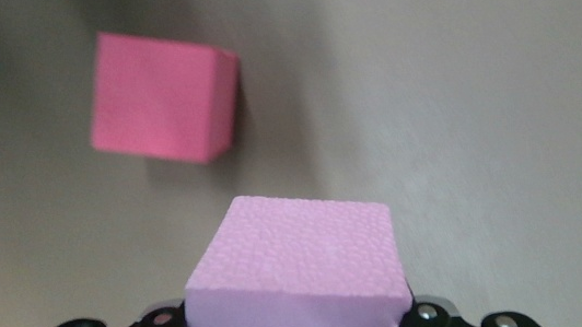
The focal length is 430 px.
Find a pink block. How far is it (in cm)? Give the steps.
Position in the image: (164, 92)
Edges: (94, 90), (233, 107)
Apparent size = √((233 - 94)² + (107 - 90)²) = 140 px
True size ≈ 7.5 cm
Distance = focal length × true size / apparent size = 430 × 7.5 / 140 = 23.0 cm
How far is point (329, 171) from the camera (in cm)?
27.9
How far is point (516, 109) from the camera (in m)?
0.28
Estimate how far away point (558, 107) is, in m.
0.28
